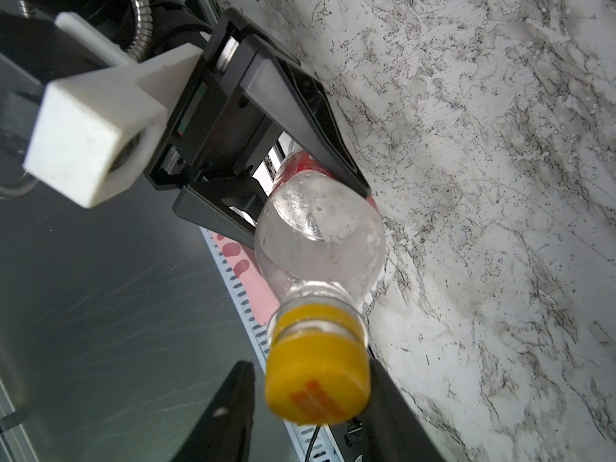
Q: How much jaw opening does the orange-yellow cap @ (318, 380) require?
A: 2.8 cm
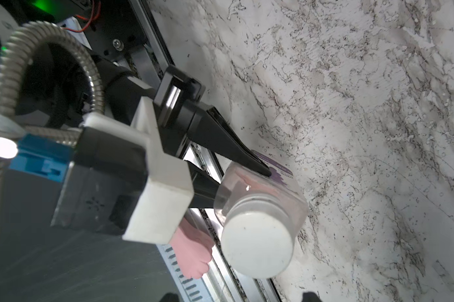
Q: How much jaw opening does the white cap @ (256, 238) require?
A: 4.1 cm
